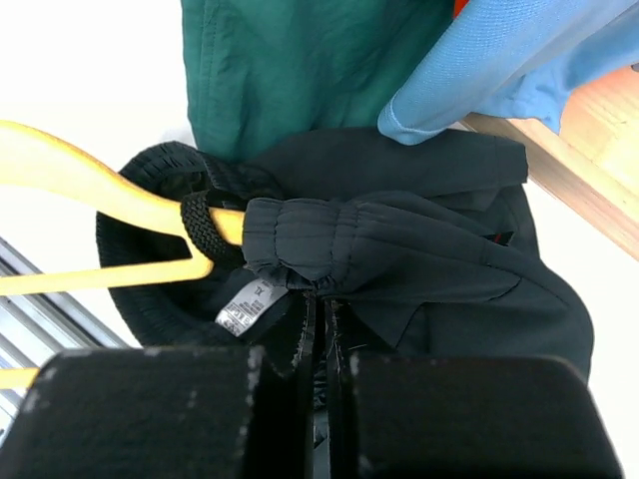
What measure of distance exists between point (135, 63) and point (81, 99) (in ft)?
0.22

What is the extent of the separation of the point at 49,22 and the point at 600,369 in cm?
64.4

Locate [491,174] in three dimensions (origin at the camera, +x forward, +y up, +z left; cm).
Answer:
(28.9, 5.0, -12.4)

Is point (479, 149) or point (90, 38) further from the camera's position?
point (90, 38)

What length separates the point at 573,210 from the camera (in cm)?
36.5

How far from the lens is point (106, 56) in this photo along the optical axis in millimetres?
399

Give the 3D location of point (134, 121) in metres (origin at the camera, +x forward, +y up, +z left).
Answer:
(0.392, 0.122, 0.192)

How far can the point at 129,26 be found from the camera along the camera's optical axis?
400 mm

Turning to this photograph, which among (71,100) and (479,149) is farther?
(71,100)

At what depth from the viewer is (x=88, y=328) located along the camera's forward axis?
382mm

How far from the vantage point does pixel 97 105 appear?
396mm

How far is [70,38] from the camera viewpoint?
402mm

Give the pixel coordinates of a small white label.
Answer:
[247,304]

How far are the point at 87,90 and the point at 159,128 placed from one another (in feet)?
0.29

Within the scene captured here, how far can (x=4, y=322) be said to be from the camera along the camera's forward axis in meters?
0.39

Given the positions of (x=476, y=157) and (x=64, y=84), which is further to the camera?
(x=64, y=84)

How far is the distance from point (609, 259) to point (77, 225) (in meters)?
0.52

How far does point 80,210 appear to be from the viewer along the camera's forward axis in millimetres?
390
